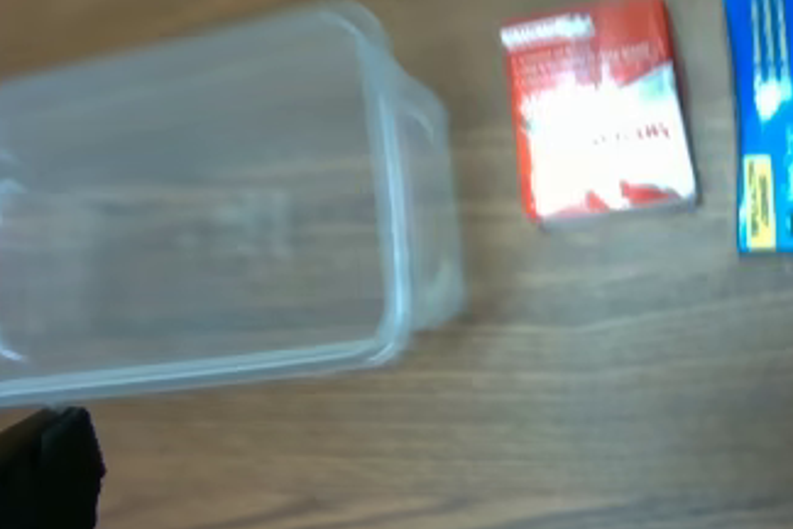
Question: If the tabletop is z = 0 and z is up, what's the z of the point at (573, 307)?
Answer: 0.0 centimetres

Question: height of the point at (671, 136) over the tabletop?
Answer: 3.0 centimetres

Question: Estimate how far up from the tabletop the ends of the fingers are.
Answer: 25.8 centimetres

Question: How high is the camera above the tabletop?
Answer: 35.1 centimetres

